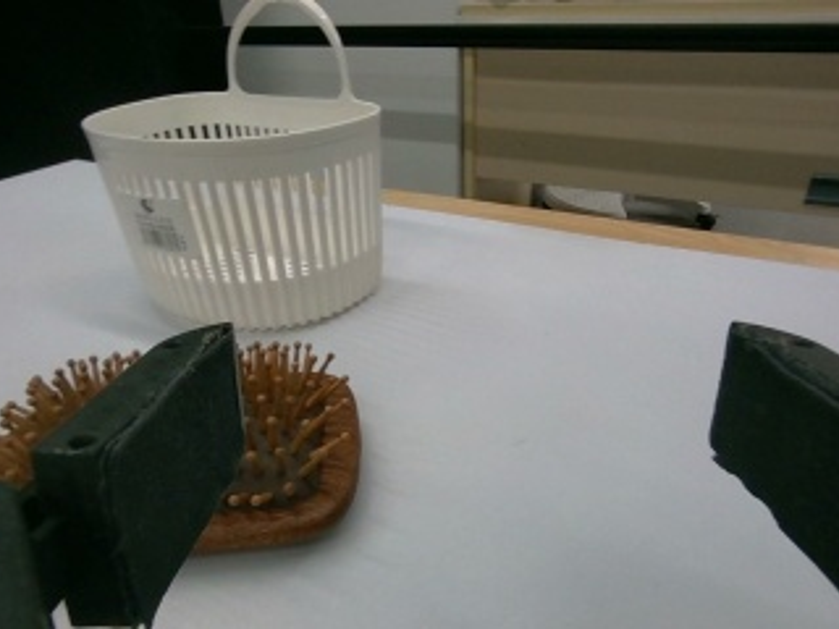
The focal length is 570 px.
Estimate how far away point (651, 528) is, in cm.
18.2
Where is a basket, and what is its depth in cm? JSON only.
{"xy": [239, 169], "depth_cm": 24.9}
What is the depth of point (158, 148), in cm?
24.5
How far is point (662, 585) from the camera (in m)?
0.164
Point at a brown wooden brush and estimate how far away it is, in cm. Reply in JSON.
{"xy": [292, 491], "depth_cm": 17.6}
